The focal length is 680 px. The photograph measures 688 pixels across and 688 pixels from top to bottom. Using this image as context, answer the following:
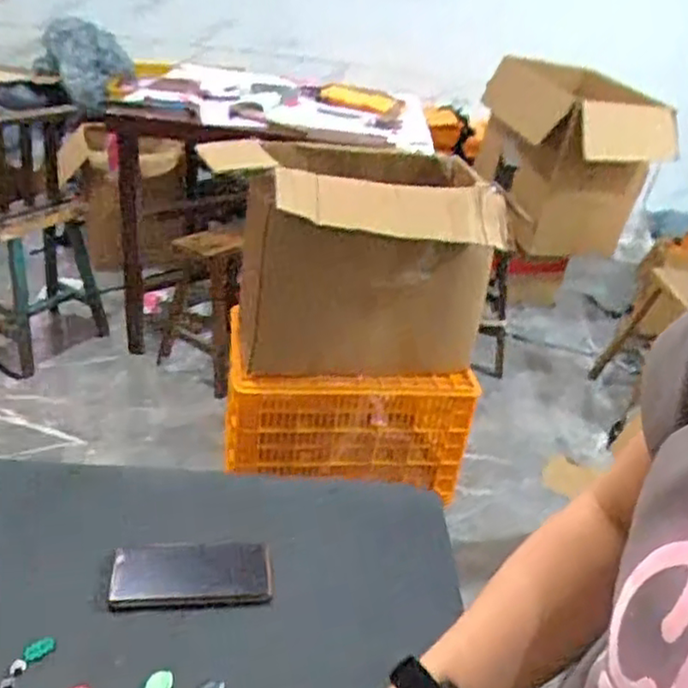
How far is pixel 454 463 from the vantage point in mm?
1871

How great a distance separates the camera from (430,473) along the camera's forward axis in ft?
6.22

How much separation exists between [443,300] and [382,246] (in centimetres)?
28.5

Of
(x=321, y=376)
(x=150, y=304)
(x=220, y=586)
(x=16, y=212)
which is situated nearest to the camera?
(x=220, y=586)

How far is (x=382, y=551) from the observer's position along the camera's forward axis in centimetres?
73.1

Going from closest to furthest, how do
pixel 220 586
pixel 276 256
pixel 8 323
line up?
pixel 220 586 < pixel 276 256 < pixel 8 323

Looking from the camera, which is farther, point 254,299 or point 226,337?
point 226,337

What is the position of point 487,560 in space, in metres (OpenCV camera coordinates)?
(0.361, 0.546, 1.719)

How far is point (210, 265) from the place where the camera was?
90.95 inches

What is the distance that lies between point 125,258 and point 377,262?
4.702ft

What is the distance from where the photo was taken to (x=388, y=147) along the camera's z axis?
2068mm

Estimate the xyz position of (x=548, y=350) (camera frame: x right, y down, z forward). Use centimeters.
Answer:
(83.4, 2.6, 279.3)

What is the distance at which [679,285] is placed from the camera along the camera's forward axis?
8.139ft

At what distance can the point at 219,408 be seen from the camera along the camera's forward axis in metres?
2.23

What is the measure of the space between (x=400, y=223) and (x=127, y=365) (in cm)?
121.5

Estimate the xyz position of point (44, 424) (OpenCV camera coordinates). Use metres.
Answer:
(-0.881, 0.235, 2.006)

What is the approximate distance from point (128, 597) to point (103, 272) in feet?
6.90

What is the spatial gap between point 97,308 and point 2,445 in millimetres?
733

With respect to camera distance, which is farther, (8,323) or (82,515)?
(8,323)

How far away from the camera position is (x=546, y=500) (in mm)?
1943

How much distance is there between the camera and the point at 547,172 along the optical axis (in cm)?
251.3

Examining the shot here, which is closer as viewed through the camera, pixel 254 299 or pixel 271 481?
pixel 271 481

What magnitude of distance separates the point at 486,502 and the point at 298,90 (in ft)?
5.36
